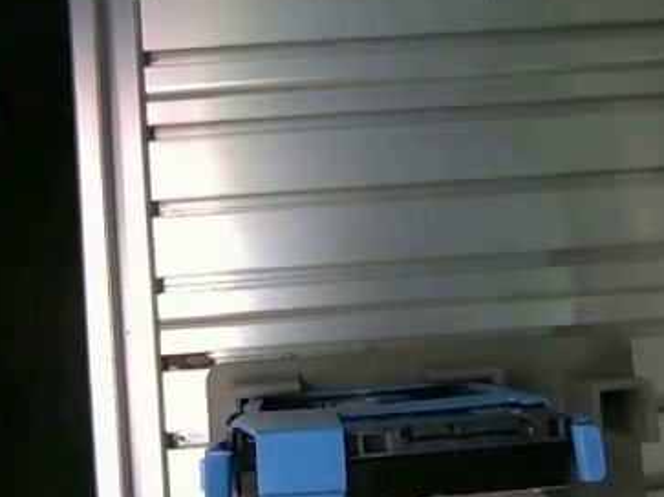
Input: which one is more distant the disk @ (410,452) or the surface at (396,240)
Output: the surface at (396,240)
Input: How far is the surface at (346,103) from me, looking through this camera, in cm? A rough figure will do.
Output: 39 cm
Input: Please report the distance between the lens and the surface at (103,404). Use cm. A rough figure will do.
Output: 36 cm
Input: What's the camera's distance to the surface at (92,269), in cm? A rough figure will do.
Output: 37 cm
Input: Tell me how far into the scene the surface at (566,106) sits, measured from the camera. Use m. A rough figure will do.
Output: 0.39 m
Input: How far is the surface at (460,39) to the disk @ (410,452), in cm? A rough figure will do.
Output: 25 cm
